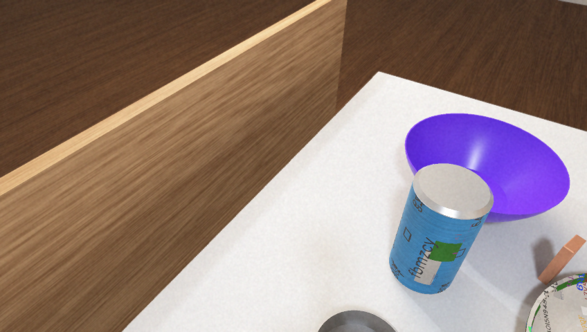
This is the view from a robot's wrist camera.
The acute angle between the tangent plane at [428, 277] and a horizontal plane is 90 degrees.
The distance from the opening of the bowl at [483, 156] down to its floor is 5.8 cm.
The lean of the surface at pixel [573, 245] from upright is 89 degrees.
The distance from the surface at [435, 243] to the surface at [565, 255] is 14.1 cm.
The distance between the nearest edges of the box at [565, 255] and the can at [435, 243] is 8.7 cm.
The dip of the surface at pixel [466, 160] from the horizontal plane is 48 degrees.
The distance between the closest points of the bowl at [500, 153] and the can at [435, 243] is 1.5 cm.
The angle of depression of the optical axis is 42 degrees.
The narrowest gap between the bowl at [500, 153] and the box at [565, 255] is 3.1 cm.
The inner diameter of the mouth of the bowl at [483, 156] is 17.5 cm.
